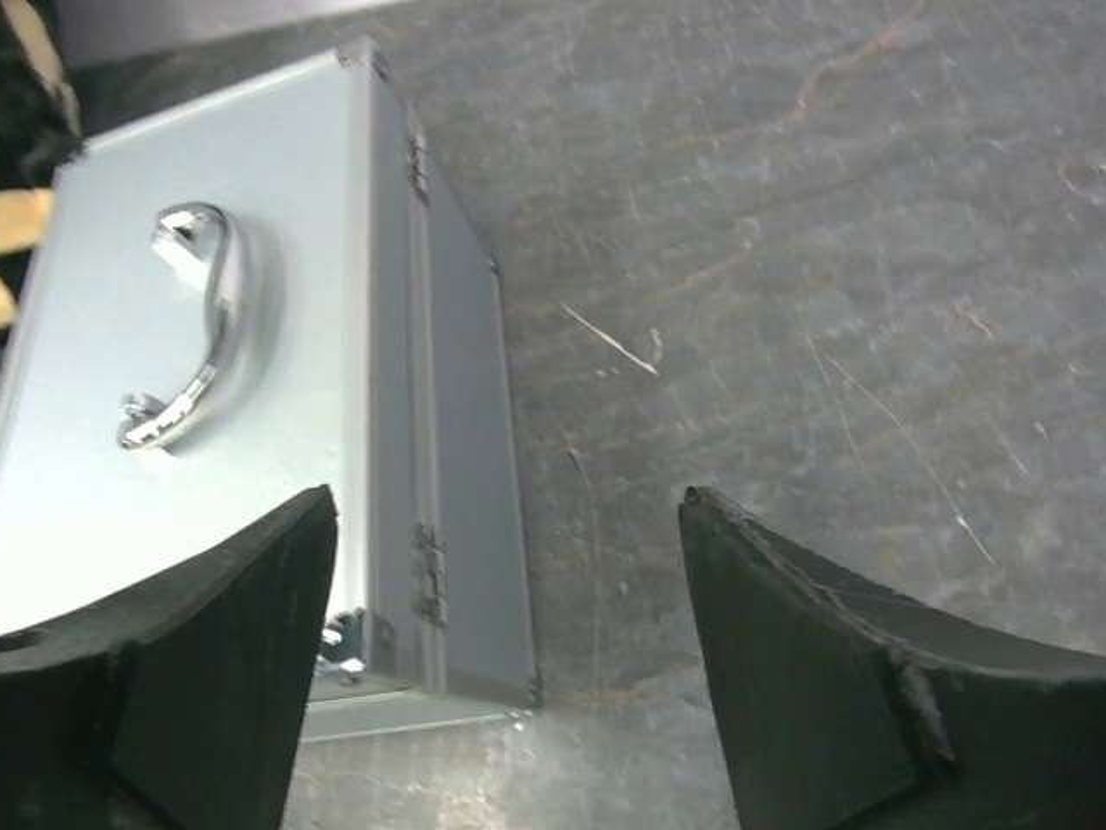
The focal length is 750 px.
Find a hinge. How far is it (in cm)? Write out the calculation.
Location: (429, 566)
Edge pixels: (427, 526), (431, 622)
Apparent size = sqrt((431 - 427)^2 + (622 - 526)^2) = 96 px
Real size ≈ 3.1 cm
Depth = focal length * real size / apparent size = 750 * 3.1 / 96 = 24.2 cm
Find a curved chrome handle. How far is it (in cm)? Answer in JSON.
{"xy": [196, 237], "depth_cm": 27.5}
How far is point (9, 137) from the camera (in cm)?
47.0
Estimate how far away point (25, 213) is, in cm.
47.9
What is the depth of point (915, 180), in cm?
37.9
